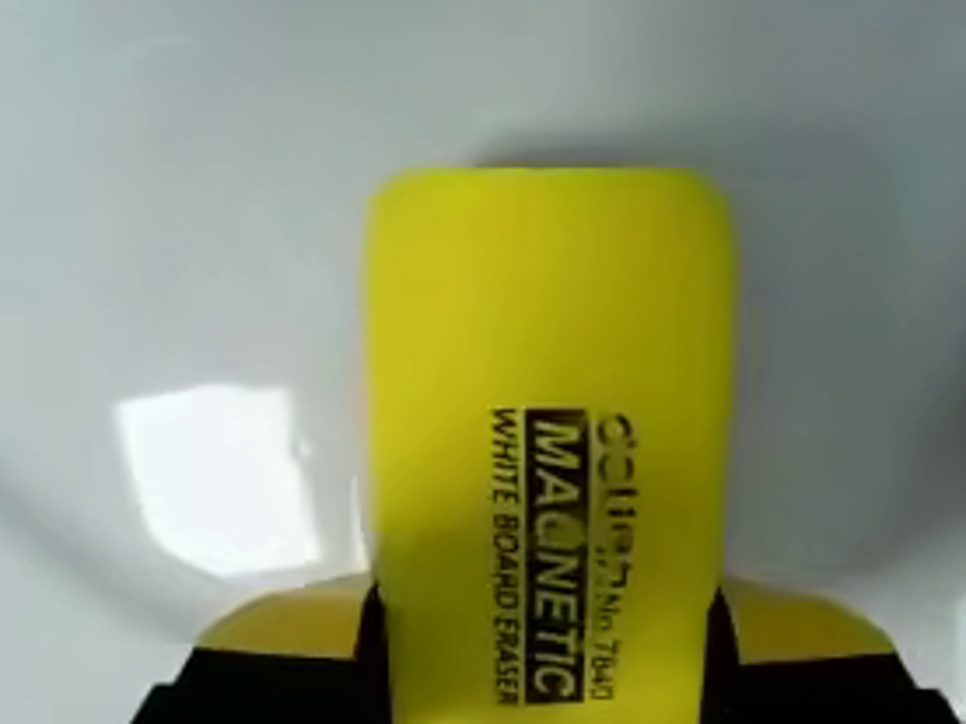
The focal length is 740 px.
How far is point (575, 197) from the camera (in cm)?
9.2
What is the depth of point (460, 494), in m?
0.089
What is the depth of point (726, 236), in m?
0.094
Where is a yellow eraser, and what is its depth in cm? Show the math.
Location: (547, 306)
Opposite edges: (372, 507), (722, 507)
Span in the image = 722 - 372 = 350 px
True span ~ 4.5 cm
Depth = focal length * true span / span in the image = 740 * 4.5 / 350 = 9.5 cm
